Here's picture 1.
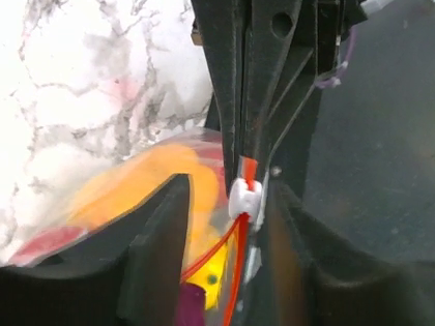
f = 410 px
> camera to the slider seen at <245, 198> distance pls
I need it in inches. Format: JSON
{"value_in": 6.8}
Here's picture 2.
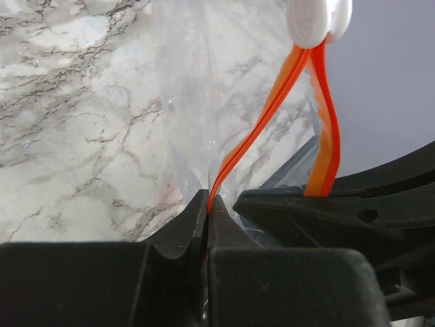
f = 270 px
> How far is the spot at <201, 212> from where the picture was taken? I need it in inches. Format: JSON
{"value_in": 4.3}
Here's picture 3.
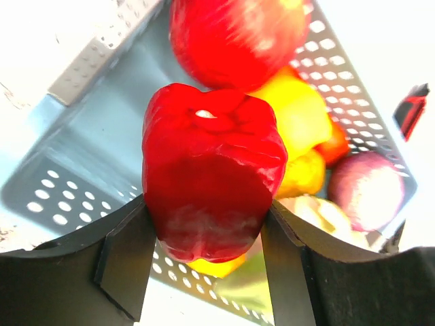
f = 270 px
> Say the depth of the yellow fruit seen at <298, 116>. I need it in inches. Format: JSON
{"value_in": 7.4}
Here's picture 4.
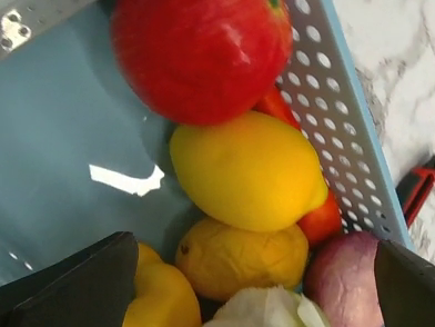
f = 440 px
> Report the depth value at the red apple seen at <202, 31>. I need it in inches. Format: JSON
{"value_in": 6.9}
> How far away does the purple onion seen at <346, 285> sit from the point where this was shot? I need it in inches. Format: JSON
{"value_in": 10.3}
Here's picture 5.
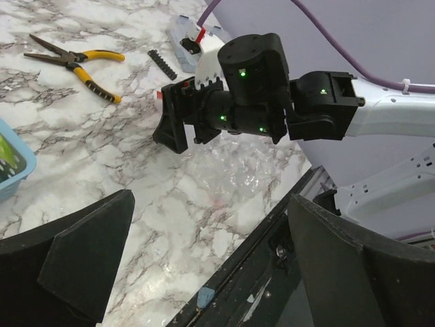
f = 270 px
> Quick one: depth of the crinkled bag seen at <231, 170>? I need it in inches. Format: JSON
{"value_in": 23.2}
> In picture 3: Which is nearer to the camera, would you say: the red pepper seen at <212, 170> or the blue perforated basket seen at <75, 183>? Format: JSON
{"value": "red pepper"}
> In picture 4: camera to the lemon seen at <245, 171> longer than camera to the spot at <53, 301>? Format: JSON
{"value": true}
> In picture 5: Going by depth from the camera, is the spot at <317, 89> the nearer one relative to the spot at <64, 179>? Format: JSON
{"value": true}
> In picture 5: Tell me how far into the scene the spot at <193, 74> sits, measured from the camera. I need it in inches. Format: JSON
{"value_in": 25.3}
